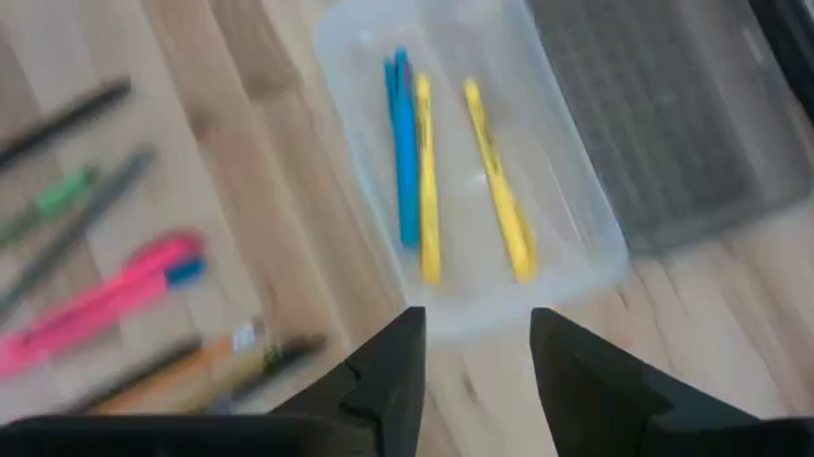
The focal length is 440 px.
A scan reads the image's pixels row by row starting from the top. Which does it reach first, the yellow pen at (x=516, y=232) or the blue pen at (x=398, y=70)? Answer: the blue pen
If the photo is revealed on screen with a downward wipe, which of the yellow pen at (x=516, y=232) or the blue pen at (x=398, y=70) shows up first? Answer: the blue pen
